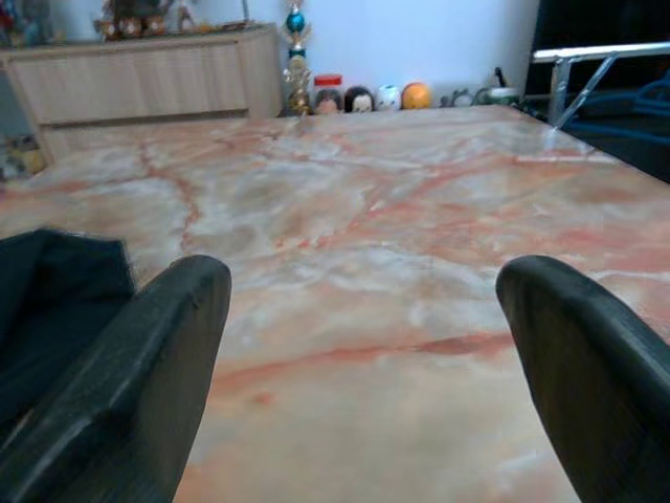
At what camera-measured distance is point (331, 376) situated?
24.5cm

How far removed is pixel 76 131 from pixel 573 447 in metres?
1.207

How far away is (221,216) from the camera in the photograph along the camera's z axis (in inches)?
18.00

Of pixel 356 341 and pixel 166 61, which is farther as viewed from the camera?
pixel 166 61

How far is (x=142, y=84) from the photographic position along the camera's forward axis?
964mm

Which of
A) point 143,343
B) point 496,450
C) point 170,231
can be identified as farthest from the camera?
point 170,231

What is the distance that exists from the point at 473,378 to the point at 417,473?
67 mm

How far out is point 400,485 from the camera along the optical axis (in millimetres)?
186

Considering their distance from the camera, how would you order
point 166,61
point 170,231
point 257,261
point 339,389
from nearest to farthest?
point 339,389
point 257,261
point 170,231
point 166,61

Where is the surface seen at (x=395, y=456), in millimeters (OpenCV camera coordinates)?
(26, 96, 199)

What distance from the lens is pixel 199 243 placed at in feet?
1.326

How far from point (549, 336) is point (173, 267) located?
0.249 ft

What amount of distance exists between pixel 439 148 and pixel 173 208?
379mm

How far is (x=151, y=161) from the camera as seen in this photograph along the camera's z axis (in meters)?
0.662

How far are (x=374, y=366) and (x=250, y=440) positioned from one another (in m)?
0.080

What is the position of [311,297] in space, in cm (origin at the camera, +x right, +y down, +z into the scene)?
(-2.0, 3.3, 31.4)

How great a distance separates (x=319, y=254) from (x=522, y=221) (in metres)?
0.196

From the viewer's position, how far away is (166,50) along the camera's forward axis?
928mm

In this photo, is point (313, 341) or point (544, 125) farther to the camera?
point (544, 125)

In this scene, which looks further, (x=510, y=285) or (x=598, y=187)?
(x=598, y=187)

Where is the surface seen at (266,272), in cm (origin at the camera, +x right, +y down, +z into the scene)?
(-5.9, 1.7, 34.7)

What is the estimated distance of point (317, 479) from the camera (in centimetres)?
19.1

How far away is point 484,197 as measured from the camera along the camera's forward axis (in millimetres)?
459
